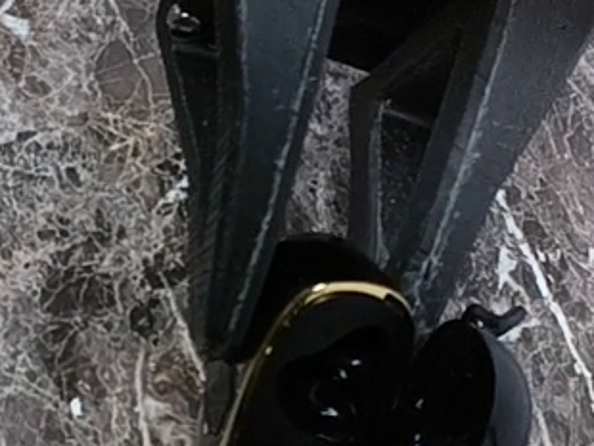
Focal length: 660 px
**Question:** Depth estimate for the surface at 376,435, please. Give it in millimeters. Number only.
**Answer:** 94

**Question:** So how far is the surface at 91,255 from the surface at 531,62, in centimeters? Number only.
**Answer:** 14.1

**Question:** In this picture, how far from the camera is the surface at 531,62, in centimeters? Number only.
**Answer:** 9.8

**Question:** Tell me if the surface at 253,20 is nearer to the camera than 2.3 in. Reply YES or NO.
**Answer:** NO.

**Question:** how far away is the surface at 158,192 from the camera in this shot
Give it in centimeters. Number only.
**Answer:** 21.0

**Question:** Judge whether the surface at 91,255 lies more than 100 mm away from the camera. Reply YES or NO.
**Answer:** YES.

